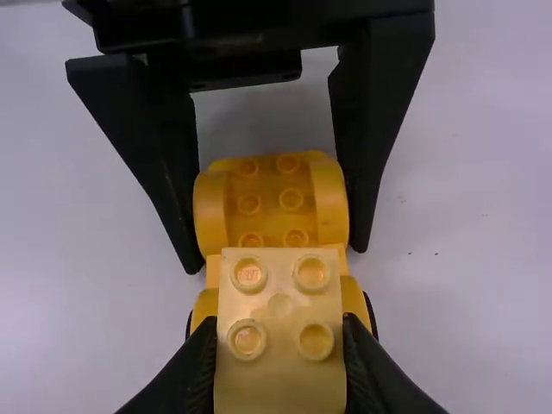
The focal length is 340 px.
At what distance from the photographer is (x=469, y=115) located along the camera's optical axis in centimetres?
16.8

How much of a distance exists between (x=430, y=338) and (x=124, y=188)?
5.92 inches

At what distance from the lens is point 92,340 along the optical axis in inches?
5.37

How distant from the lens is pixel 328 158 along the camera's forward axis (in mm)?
129

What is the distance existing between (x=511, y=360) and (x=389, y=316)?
4.5 centimetres

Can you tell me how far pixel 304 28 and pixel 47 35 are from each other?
20.4 cm

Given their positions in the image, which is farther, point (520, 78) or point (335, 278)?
point (520, 78)

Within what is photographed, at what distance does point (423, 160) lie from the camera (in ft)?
0.524

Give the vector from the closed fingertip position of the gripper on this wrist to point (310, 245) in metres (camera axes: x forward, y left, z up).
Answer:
(0.030, -0.012, 0.022)

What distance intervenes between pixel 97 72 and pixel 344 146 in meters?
0.084

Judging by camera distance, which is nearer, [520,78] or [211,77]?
[211,77]

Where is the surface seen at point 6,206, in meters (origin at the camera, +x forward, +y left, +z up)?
(0.164, 0.133, 0.002)

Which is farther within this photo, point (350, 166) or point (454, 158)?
point (454, 158)

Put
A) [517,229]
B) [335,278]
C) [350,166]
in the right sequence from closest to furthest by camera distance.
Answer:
[335,278]
[350,166]
[517,229]

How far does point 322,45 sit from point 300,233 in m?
0.064

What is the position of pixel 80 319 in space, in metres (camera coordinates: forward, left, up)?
(0.140, 0.082, -0.045)

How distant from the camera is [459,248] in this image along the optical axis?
5.58 inches

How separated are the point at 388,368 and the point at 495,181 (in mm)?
127

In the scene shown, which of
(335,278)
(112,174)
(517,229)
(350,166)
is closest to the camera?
(335,278)

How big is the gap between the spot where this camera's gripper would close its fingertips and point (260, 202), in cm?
5.0

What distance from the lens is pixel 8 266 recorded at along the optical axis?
15.2cm

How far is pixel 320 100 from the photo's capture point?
178 mm

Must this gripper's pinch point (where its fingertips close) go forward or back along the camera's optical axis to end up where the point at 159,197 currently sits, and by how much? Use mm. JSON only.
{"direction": "forward", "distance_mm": 19}

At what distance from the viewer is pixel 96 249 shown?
15.2 cm

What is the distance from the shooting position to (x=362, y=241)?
0.435 ft

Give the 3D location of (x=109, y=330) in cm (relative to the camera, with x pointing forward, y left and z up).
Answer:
(13.8, 6.9, -4.9)

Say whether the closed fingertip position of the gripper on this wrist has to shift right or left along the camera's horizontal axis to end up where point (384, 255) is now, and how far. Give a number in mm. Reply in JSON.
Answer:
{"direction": "right", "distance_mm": 45}
